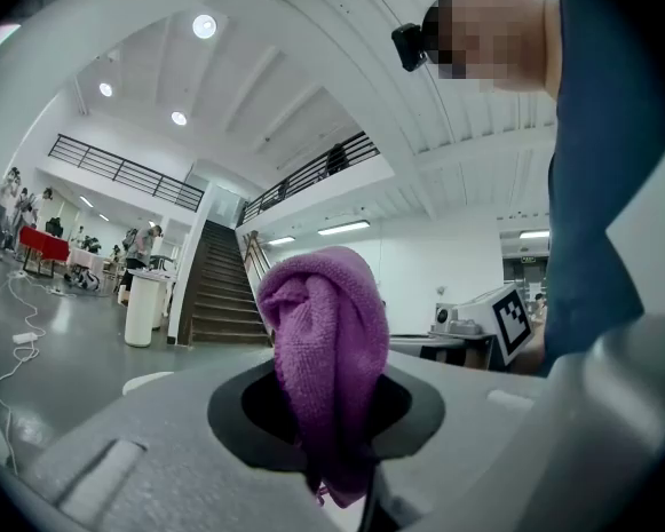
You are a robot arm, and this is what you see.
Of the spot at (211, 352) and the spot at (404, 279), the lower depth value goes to the spot at (211, 352).
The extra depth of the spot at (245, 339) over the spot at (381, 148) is 2.5 ft.
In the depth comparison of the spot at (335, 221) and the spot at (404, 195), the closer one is the spot at (404, 195).
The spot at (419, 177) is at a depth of 5.9 ft.
